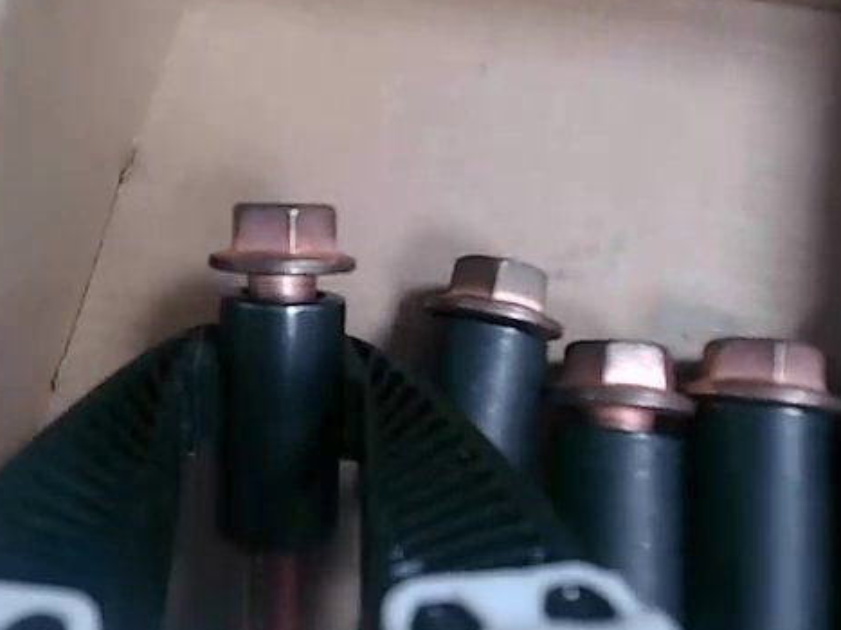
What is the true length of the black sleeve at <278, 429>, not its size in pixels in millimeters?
36
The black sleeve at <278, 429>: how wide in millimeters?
19
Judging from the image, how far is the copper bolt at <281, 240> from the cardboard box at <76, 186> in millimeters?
46
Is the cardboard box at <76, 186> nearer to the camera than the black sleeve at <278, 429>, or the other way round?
black sleeve
